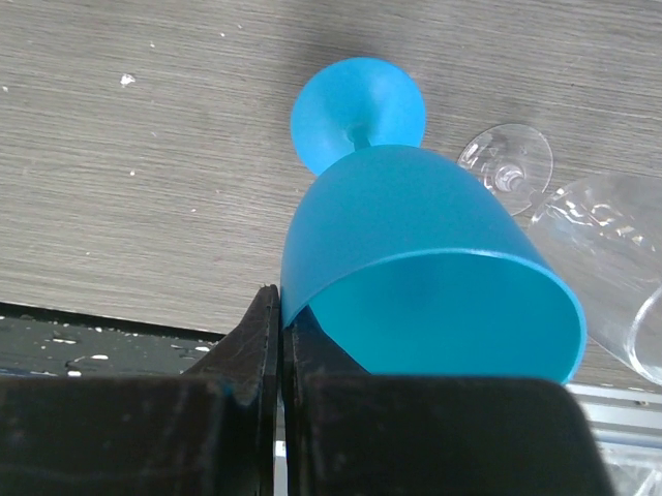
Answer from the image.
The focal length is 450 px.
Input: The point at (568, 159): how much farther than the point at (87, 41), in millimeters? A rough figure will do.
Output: Close to 56 mm.
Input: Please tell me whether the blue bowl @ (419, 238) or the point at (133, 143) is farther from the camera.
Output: The point at (133, 143) is further away.
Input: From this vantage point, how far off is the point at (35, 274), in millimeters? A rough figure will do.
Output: 334 mm.
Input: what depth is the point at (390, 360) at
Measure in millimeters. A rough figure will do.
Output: The depth is 151 mm.
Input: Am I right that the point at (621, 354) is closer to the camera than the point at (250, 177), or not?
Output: yes
